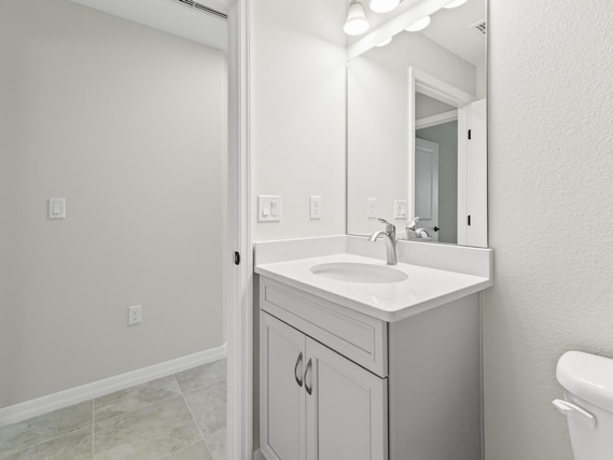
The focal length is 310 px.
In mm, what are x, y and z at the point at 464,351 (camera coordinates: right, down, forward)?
(522, 401, 1030)

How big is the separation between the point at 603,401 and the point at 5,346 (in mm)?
2411

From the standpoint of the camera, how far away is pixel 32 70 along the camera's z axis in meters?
1.66

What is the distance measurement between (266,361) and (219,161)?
5.09 feet

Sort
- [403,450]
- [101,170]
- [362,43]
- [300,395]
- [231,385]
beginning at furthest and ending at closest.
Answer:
1. [101,170]
2. [362,43]
3. [231,385]
4. [300,395]
5. [403,450]

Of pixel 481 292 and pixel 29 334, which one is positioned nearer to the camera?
pixel 481 292

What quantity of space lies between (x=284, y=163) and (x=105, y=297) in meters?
1.43

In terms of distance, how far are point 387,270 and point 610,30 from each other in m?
0.95

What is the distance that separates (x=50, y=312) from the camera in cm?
173

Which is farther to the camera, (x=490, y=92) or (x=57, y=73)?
(x=57, y=73)

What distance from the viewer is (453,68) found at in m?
1.21

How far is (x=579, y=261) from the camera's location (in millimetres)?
889

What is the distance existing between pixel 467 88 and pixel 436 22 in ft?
1.10

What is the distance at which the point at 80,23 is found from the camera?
179cm

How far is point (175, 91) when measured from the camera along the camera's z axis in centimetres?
211

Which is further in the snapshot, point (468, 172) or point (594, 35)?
point (468, 172)

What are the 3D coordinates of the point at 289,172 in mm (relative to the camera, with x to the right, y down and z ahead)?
(-80, -263, 1429)

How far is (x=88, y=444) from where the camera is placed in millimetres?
1464

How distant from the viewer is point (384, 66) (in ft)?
4.96

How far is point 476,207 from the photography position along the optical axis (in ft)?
3.71

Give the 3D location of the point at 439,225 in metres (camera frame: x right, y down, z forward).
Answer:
(0.54, -0.02, 1.28)

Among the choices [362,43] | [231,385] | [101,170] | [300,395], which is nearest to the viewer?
[300,395]

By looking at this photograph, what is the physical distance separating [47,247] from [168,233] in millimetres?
639
